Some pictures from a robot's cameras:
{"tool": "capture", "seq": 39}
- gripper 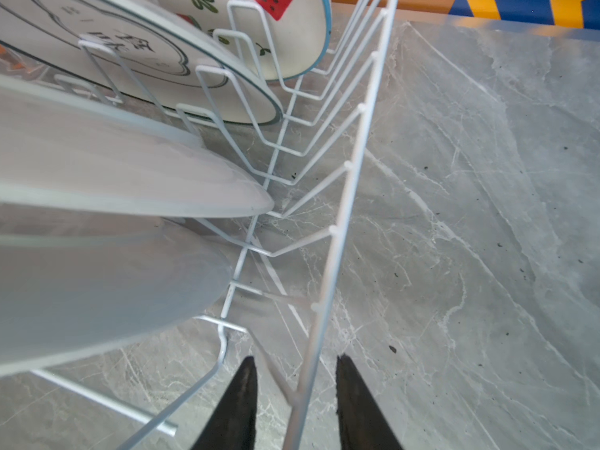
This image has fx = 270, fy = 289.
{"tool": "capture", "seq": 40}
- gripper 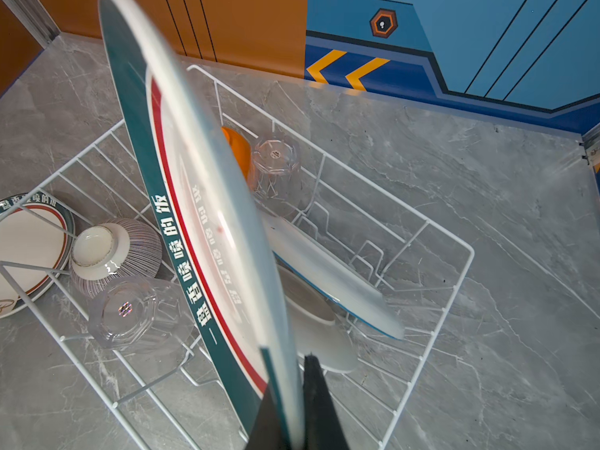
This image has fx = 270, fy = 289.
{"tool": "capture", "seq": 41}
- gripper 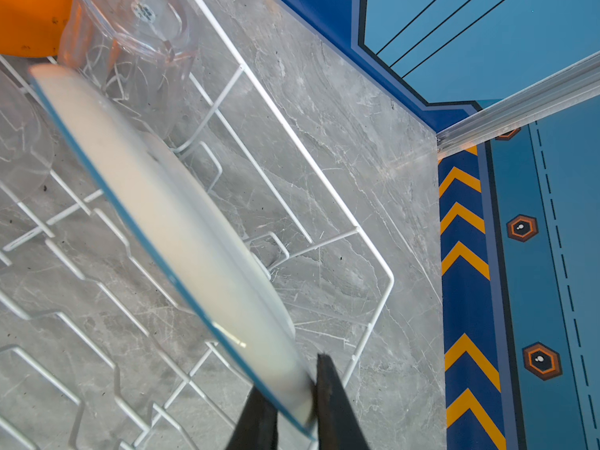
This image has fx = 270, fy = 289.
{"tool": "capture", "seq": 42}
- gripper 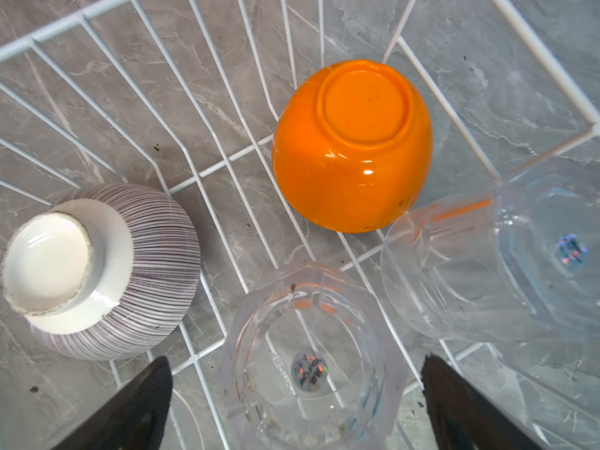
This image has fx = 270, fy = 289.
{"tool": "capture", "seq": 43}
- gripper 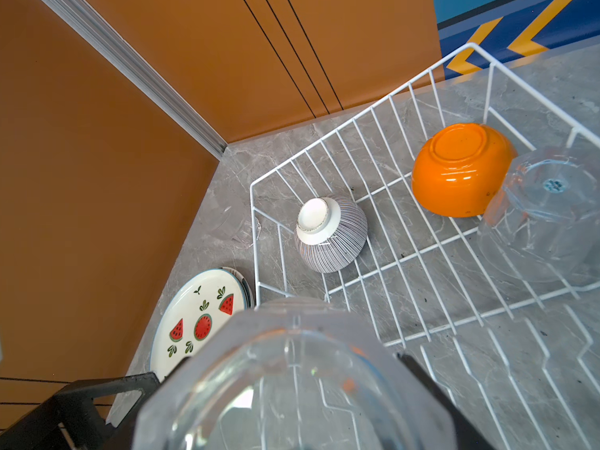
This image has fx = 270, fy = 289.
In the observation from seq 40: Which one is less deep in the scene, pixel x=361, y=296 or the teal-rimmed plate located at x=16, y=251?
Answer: pixel x=361, y=296
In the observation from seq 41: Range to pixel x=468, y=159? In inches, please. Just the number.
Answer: 23.0
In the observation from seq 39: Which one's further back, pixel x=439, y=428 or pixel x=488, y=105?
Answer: pixel x=488, y=105
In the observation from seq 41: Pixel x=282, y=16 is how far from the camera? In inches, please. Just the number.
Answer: 15.0
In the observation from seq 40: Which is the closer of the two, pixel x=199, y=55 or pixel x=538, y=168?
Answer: pixel x=538, y=168
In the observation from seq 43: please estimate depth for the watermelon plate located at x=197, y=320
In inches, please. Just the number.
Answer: 18.3
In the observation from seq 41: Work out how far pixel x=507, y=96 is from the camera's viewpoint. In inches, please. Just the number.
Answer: 20.1
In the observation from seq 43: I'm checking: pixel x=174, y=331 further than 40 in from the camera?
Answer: No.
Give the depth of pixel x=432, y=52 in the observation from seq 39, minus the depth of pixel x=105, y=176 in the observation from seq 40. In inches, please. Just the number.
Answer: -7.7
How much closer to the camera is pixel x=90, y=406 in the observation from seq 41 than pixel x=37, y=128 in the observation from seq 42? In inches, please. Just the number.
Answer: 1.9
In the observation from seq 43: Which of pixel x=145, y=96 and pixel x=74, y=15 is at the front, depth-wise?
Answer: pixel x=74, y=15
